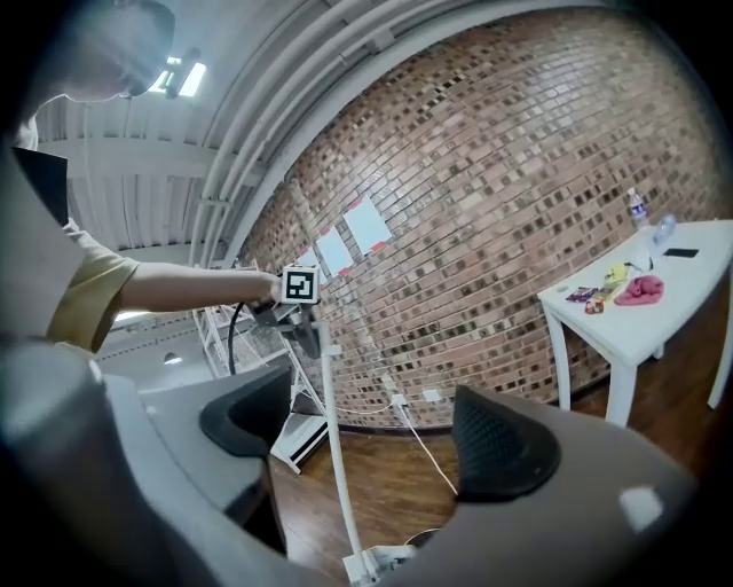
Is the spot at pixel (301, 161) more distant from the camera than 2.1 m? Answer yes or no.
no
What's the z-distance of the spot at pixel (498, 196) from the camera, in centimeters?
63.5 cm
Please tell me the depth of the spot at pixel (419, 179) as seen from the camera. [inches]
31.4 in
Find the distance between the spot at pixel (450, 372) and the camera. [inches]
34.7 in
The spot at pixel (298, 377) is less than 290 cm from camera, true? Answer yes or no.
yes
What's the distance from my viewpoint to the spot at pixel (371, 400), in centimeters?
120.9 cm
